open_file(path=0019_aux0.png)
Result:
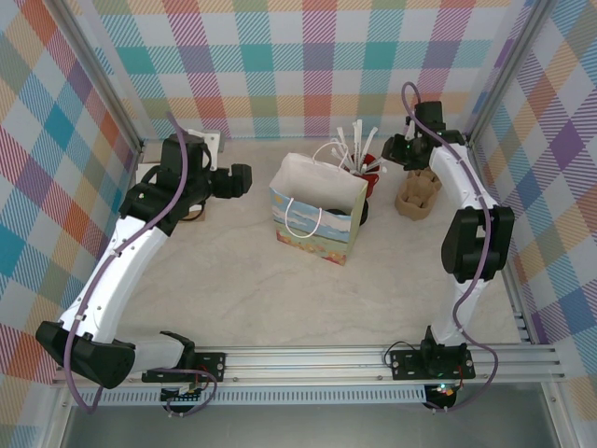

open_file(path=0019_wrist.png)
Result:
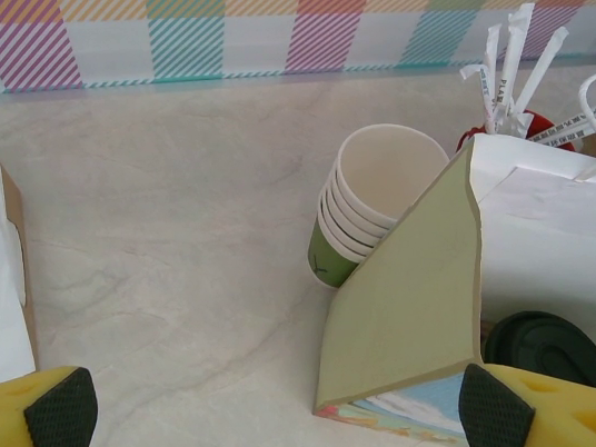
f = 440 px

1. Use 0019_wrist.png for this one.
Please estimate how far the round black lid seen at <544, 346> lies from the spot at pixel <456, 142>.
32.6 cm
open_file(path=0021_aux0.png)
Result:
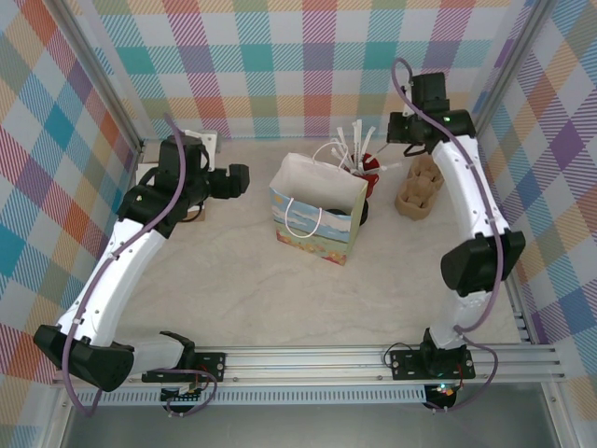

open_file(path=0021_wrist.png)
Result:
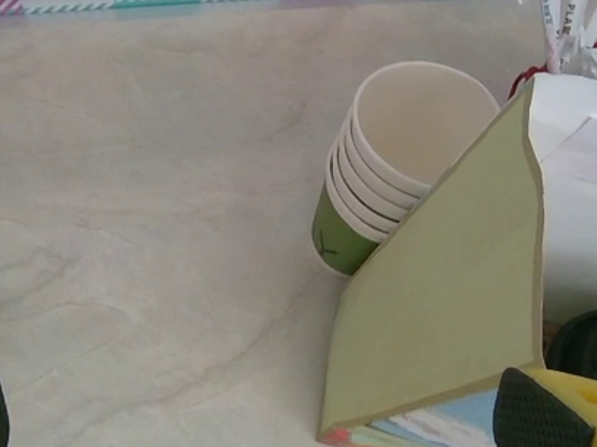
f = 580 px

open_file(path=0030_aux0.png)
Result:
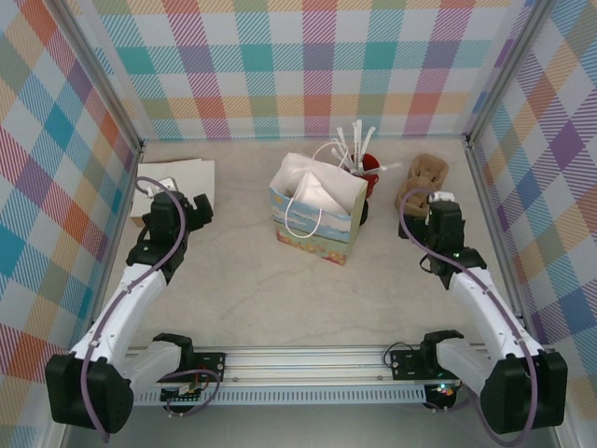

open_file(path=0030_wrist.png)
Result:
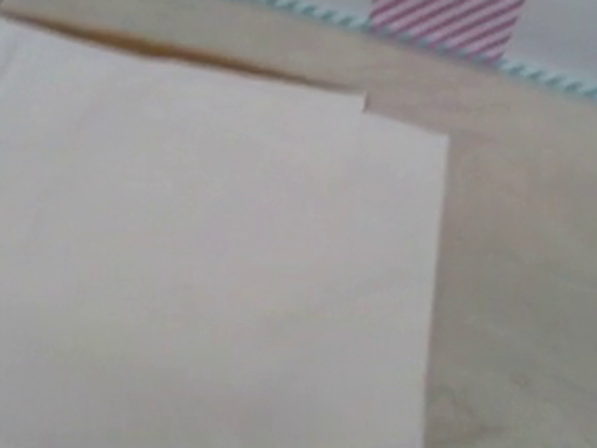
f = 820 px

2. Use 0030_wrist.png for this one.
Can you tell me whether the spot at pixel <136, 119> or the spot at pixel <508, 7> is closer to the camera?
The spot at pixel <136, 119>
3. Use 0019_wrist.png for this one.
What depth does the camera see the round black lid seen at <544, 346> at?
32.7 cm
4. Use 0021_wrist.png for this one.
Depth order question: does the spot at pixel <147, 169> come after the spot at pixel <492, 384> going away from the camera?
Yes
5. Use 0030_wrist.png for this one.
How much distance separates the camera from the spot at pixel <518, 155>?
46.4 cm
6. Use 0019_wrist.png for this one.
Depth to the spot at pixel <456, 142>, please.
58.5 cm
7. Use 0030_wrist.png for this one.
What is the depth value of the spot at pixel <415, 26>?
53.7 cm
